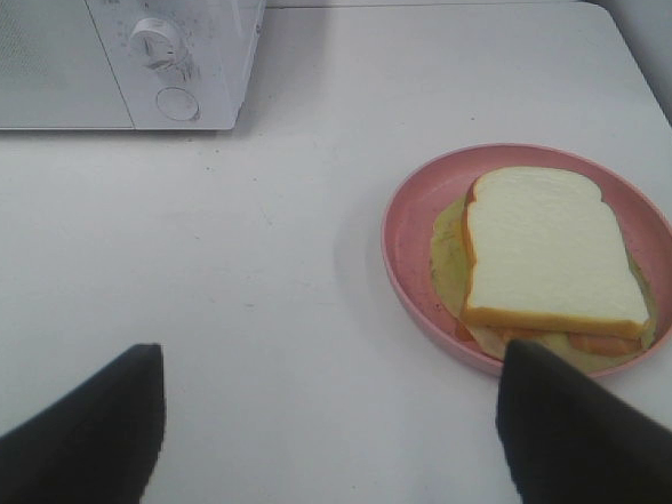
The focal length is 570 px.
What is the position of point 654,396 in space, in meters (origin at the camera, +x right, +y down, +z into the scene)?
(0.203, 0.092, 0.372)

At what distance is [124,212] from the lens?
0.486 meters

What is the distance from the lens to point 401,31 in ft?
2.120

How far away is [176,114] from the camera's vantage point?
1.671 ft

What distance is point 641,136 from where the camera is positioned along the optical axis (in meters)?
0.528

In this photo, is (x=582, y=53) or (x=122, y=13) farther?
(x=582, y=53)

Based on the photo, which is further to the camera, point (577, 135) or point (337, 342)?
point (577, 135)

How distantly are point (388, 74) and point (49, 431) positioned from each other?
1.849ft

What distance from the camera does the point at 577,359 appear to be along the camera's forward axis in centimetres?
36.7

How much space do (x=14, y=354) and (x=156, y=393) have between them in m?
0.349

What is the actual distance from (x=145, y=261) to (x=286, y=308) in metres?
0.123

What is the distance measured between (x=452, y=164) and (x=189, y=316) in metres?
0.243

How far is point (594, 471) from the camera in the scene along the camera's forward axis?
3.37 inches

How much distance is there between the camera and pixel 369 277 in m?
0.435

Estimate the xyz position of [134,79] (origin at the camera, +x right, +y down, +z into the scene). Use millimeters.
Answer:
(-171, -146, 481)

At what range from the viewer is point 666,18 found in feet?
1.899

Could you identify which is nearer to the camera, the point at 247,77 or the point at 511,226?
the point at 511,226

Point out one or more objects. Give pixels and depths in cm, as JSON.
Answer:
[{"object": "sandwich", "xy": [549, 257], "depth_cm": 38.0}, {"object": "pink plate", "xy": [410, 228], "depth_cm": 45.3}]
